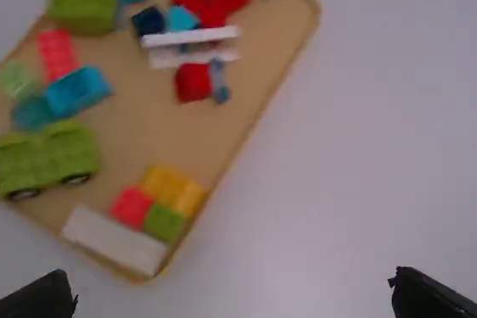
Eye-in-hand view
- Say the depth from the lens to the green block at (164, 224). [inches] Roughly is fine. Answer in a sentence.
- The range from the camera to the green block at (164, 224) is 12in.
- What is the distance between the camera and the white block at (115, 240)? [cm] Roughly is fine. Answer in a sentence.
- The camera sees the white block at (115, 240) at a depth of 32cm.
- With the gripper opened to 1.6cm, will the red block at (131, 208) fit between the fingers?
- No.
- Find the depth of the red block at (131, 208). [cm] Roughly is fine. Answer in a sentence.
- The red block at (131, 208) appears at a camera distance of 31cm.
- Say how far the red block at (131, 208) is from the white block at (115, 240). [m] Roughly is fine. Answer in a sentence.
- The Euclidean distance from the red block at (131, 208) to the white block at (115, 240) measures 0.04m.
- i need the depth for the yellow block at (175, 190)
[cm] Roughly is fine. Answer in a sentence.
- The z-distance from the camera to the yellow block at (175, 190) is 33cm.
